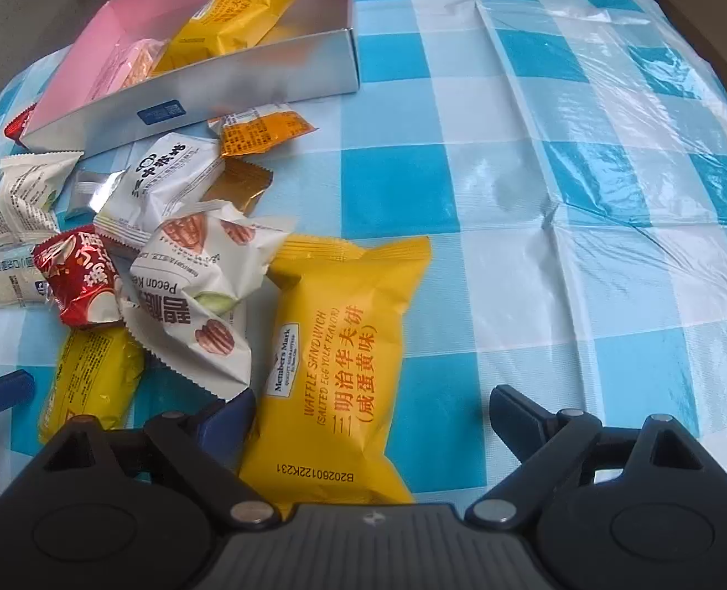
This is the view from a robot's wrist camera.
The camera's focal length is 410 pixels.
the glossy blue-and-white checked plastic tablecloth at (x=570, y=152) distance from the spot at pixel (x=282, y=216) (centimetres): 16
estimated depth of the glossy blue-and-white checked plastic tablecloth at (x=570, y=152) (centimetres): 20
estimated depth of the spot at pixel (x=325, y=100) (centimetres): 23
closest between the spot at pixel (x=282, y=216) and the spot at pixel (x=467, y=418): spot at pixel (x=467, y=418)
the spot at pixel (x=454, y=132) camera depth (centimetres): 21
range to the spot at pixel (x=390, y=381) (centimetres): 12
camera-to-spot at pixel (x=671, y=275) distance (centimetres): 17
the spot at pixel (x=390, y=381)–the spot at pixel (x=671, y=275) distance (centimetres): 16
